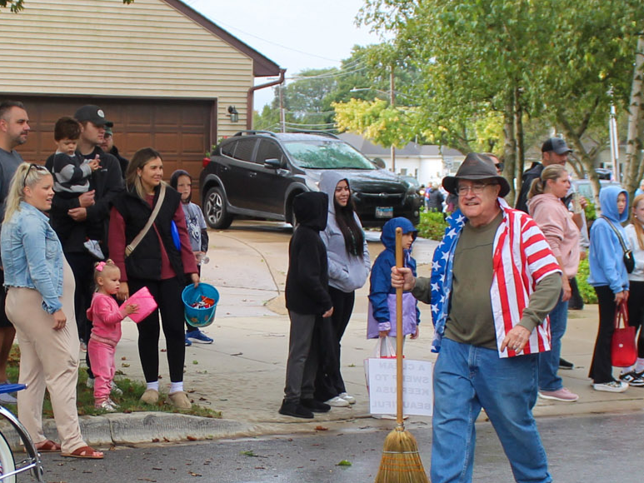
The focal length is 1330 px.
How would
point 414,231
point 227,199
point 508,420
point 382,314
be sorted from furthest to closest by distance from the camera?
point 227,199, point 382,314, point 414,231, point 508,420

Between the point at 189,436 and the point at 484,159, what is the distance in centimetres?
330

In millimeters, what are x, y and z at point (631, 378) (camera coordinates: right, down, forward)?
(2784, 1231, 11874)

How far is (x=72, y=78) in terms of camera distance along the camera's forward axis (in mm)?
26741

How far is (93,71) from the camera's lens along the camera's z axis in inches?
1057

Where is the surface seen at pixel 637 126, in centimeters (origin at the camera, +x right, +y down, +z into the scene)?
(688, -251, 2880)

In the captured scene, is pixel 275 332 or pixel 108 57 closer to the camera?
pixel 275 332

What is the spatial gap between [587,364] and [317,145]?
11.4 m

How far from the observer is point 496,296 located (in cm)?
667

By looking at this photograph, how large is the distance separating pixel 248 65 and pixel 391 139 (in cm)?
4320

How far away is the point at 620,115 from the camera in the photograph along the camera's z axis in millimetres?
32367

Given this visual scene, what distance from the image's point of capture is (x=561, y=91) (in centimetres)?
2536

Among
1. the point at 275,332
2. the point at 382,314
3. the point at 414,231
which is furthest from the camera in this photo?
the point at 275,332

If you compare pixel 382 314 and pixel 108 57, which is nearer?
pixel 382 314

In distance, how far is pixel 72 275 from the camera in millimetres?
8178

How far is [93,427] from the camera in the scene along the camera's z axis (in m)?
8.84

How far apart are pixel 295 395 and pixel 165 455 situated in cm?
150

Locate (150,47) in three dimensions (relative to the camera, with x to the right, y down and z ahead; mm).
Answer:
(-3470, -3926, 27231)

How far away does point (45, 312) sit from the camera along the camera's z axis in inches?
307

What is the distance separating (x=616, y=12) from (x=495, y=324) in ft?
63.2

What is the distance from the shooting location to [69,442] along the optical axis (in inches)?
324

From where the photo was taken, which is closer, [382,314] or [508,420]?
[508,420]

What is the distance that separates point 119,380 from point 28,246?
9.40 feet
